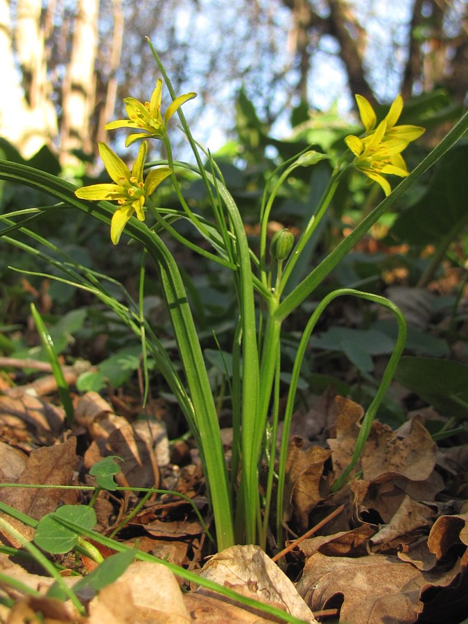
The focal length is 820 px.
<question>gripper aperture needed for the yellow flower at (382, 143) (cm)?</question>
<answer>approximately 2.8 centimeters</answer>
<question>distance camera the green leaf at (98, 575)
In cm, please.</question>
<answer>approximately 18.2 centimeters</answer>
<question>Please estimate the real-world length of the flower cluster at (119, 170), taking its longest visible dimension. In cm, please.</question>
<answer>approximately 4.2 centimeters</answer>
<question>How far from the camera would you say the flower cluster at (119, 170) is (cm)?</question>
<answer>approximately 21.1 centimeters</answer>
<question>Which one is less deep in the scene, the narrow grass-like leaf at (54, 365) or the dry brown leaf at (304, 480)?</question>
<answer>the dry brown leaf</answer>
